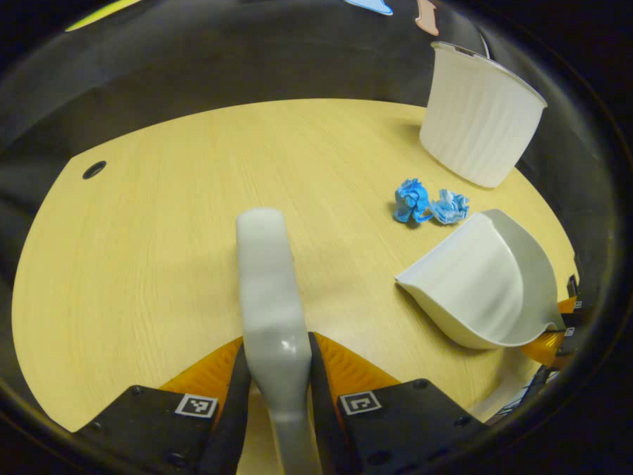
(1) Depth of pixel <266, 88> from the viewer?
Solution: 40.0 centimeters
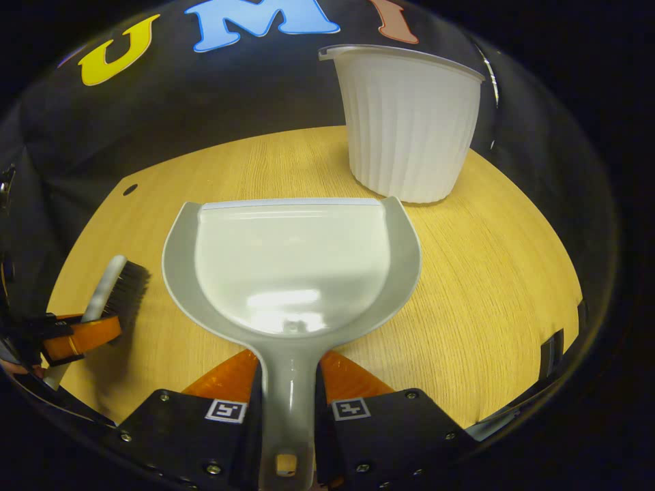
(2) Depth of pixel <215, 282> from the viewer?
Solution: 15.5 centimeters
